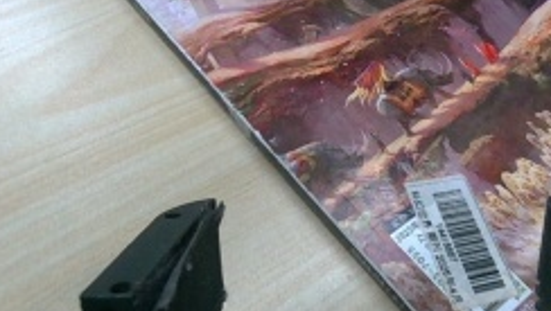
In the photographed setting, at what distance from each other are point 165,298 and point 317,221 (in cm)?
7.7

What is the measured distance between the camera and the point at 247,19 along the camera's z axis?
19.1 centimetres

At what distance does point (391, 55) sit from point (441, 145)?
0.041 metres

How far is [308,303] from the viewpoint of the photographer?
0.129 meters

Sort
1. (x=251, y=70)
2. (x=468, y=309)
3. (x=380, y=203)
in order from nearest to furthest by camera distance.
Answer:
(x=468, y=309), (x=380, y=203), (x=251, y=70)

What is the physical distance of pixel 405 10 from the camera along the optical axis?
0.190 m

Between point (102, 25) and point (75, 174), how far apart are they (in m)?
0.067

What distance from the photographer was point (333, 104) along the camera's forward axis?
6.52 inches

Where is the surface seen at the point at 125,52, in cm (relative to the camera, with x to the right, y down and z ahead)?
(-5.2, -3.6, 18.7)

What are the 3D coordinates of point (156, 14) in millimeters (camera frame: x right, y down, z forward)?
(-43, -53, 197)

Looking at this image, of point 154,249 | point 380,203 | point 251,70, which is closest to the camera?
point 154,249

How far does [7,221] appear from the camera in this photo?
0.479 feet

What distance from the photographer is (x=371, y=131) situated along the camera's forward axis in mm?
159

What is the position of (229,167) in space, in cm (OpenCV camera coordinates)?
(-1.4, 0.4, 15.6)

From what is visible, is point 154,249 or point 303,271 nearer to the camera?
point 154,249

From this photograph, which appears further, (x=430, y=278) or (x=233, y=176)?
(x=233, y=176)

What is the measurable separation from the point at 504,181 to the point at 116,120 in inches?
4.99

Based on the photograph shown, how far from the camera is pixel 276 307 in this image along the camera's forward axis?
0.422 feet

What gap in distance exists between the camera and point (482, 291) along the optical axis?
0.421ft

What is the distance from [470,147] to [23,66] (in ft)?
0.504

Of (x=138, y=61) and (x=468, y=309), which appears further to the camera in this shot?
(x=138, y=61)

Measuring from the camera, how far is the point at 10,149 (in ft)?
0.529

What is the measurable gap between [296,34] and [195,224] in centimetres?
11.3
